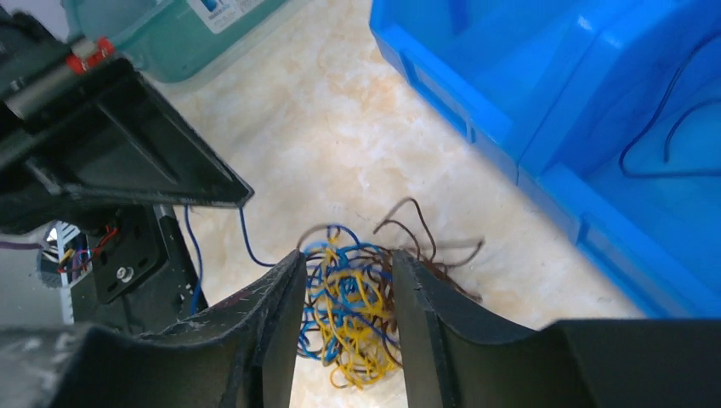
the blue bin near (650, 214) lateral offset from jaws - Right: 0.165 m
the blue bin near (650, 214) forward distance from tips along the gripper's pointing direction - 0.047 m
